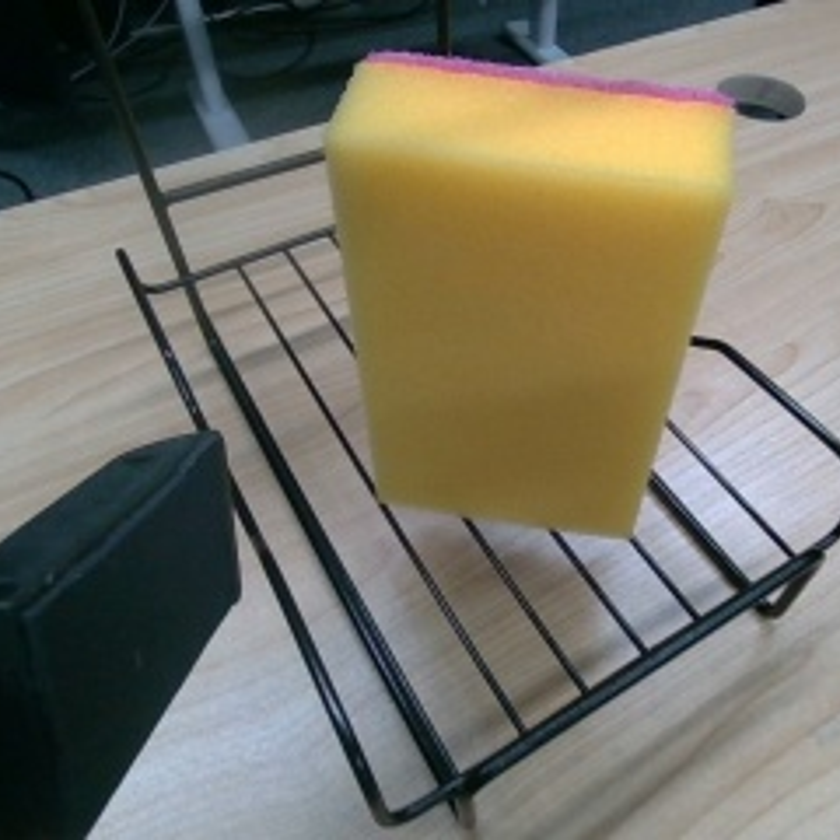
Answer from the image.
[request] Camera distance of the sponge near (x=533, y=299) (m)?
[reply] The depth of the sponge near (x=533, y=299) is 0.14 m.
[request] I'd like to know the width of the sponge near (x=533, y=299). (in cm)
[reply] Width-wise, the sponge near (x=533, y=299) comes in at 7 cm.
